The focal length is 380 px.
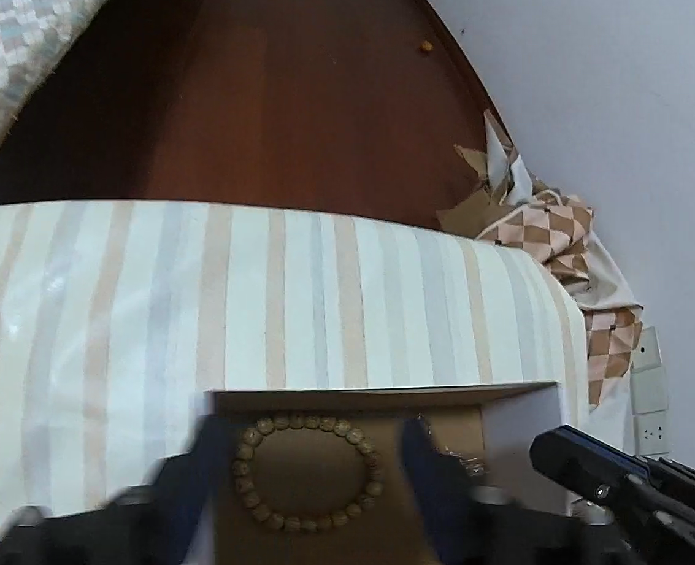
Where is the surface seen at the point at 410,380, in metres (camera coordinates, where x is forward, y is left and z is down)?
(0.226, -0.040, 0.060)

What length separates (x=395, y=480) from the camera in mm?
197

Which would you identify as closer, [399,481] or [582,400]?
[399,481]

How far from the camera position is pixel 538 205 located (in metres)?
0.65

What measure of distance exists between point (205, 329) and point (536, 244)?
0.56 meters

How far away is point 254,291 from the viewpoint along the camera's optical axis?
217 mm

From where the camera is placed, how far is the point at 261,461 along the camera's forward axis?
0.18 m

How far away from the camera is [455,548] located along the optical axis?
66mm

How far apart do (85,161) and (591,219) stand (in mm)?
1076

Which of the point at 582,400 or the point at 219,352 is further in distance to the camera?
the point at 582,400

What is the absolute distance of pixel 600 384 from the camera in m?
0.58

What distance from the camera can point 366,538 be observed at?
177mm

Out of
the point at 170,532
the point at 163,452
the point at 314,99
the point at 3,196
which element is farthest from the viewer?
the point at 314,99

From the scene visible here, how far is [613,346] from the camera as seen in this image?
59.1 cm

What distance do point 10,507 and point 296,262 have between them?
23.5 centimetres

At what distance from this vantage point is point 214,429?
0.10 metres

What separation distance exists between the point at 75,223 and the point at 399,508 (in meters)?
0.27

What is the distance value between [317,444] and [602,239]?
870 millimetres

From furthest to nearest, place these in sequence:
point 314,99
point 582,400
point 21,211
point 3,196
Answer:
point 314,99
point 3,196
point 582,400
point 21,211

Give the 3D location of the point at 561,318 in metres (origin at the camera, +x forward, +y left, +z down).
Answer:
(0.280, -0.181, 0.025)

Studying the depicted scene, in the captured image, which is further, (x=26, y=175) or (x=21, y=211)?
(x=26, y=175)

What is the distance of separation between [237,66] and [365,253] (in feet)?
3.27

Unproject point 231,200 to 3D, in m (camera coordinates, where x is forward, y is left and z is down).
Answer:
(0.760, 0.242, -0.179)
